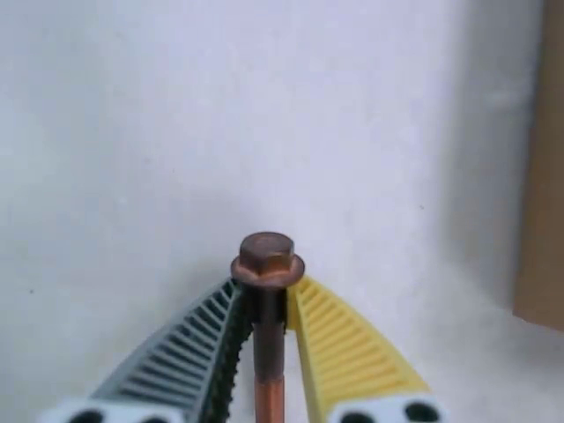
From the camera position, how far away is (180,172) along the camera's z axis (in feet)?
0.563

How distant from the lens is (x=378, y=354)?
93 millimetres

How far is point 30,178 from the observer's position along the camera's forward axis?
171 mm

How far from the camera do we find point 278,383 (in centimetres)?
13.2

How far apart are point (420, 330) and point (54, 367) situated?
0.147 m

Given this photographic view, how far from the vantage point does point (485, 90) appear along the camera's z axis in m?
0.176

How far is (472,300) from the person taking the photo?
6.38 inches

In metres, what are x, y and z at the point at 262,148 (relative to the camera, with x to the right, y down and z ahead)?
(-0.009, -0.028, 0.173)

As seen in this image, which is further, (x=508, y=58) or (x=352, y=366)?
(x=508, y=58)

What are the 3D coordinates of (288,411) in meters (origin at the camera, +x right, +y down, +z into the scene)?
(0.003, 0.077, 0.156)

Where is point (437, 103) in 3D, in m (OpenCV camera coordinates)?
(0.068, -0.048, 0.176)

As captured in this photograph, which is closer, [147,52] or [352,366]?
[352,366]

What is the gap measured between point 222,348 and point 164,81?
0.423 ft

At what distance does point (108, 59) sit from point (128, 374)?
0.147m

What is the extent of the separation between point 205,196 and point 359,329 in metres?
0.093

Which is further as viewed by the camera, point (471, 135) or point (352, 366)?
point (471, 135)

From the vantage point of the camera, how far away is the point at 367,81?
0.178 metres

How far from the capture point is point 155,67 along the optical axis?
180mm

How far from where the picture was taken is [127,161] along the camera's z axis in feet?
0.565

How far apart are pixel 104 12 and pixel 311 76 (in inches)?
3.94
